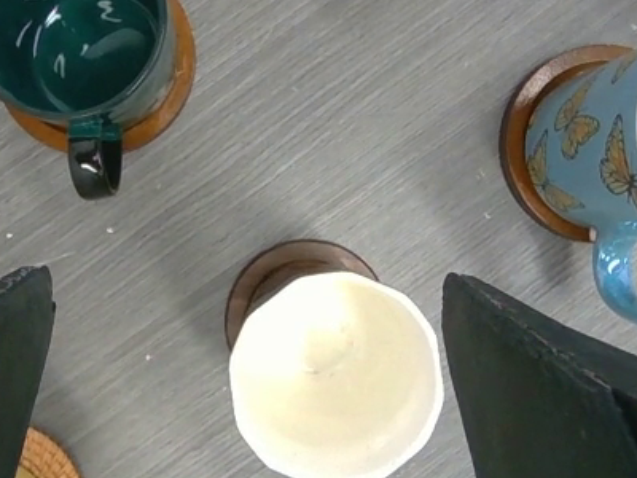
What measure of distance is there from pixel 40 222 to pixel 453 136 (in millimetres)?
235

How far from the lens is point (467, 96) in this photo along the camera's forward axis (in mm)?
391

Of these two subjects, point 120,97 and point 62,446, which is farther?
point 62,446

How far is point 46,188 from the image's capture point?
0.369 meters

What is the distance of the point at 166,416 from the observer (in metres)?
0.382

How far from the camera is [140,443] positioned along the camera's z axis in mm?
381

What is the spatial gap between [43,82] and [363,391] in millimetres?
224

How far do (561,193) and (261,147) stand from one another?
0.157 metres

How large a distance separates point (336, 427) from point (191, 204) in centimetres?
15.3

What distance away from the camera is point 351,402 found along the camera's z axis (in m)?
0.296

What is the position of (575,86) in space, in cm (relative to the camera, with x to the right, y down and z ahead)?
(12.5, -7.5, 34.4)

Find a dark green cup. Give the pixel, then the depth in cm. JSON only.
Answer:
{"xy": [66, 21], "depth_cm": 35.1}

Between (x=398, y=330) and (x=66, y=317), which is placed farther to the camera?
(x=66, y=317)

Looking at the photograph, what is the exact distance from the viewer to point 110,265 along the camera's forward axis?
0.375 m

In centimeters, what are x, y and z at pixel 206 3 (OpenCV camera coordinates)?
(-6.3, -13.1, 37.4)

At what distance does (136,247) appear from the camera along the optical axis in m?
0.376

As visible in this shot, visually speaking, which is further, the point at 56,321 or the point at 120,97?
the point at 56,321

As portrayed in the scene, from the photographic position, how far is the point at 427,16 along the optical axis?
387mm
